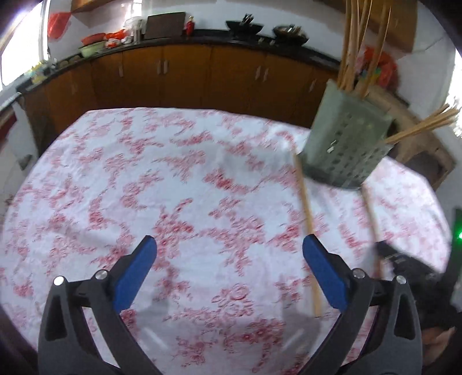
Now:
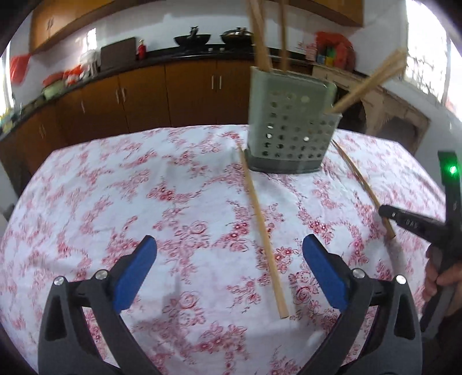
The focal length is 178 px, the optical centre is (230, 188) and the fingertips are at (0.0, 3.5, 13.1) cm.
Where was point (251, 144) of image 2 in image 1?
[310, 152]
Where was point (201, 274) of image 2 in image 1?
[255, 268]
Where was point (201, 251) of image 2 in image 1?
[255, 246]
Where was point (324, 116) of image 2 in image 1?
[379, 145]
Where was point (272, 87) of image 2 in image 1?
[347, 110]
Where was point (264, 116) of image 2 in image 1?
[331, 132]
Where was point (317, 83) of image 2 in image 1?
[381, 114]
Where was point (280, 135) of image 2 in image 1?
[339, 152]
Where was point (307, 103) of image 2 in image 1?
[370, 131]
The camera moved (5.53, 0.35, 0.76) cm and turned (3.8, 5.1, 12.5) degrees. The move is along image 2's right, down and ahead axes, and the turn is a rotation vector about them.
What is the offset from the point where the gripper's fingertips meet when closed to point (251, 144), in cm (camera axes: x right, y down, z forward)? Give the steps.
In image 1: (310, 152)
Lens distortion: too large to triangulate
Depth by eye ≈ 25.4 cm
Right of the camera ≈ 3.1 cm
Down from the camera ≈ -6.4 cm
From the fingertips = (right, down, depth) − fingertips = (3.1, -6.4, 25.4) − (0.0, 3.5, 13.1) = (3.1, -9.9, 12.3) cm
Would closing now pinch that exact spot? no
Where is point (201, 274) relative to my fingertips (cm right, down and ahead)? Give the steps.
In image 1: (255, 268)
Lens distortion: too large to triangulate
Depth by eye ≈ 15.2 cm
Right of the camera ≈ -2.7 cm
Down from the camera ≈ 8.1 cm
From the fingertips = (right, down, depth) − fingertips = (-2.7, 8.1, 15.2) − (0.0, 3.5, 13.1) = (-2.7, 4.6, 2.1) cm
Would closing now pinch that exact spot? no
